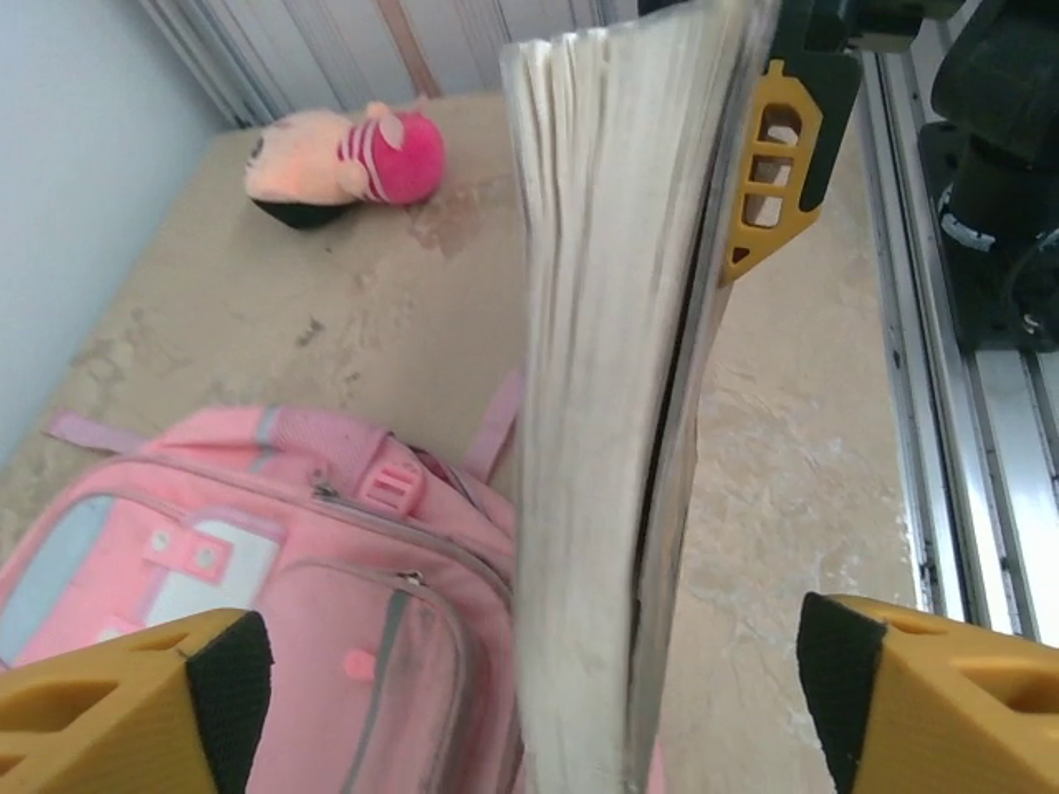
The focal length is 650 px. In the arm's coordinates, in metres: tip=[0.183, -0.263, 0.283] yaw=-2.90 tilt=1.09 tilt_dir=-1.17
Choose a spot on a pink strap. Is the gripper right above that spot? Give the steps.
Pink strap: pixel (502, 412)
Where the gripper would land: (687, 775)
Error right in the image ≈ -0.097 m
Error up in the image ≈ 0.218 m
Image right, in the arm's axes = (cos(yaw), sin(yaw)) = (cos(-2.90), sin(-2.90)) = (-0.971, -0.239)
Image up, in the arm's axes = (-sin(yaw), cos(yaw)) = (0.239, -0.971)
Move = error right * image right + error up * image up = -0.097 * (-0.971, -0.239) + 0.218 * (0.239, -0.971) = (0.146, -0.188) m
Goal = tip + move = (0.183, -0.263) + (0.146, -0.188) = (0.329, -0.451) m
Distance to move = sqrt(0.146^2 + (-0.188)^2) = 0.238 m
Lined up (within 0.02 m)? 0.238 >= 0.02, so no
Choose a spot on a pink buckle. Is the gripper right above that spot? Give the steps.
Pink buckle: pixel (391, 487)
Where the gripper would land: (687, 775)
Error right in the image ≈ -0.155 m
Error up in the image ≈ 0.153 m
Image right, in the arm's axes = (cos(yaw), sin(yaw)) = (cos(-2.90), sin(-2.90)) = (-0.971, -0.239)
Image up, in the arm's axes = (-sin(yaw), cos(yaw)) = (0.239, -0.971)
Move = error right * image right + error up * image up = -0.155 * (-0.971, -0.239) + 0.153 * (0.239, -0.971) = (0.187, -0.112) m
Goal = tip + move = (0.183, -0.263) + (0.187, -0.112) = (0.370, -0.375) m
Distance to move = sqrt(0.187^2 + (-0.112)^2) = 0.218 m
Lined up (within 0.02 m)? 0.218 >= 0.02, so no
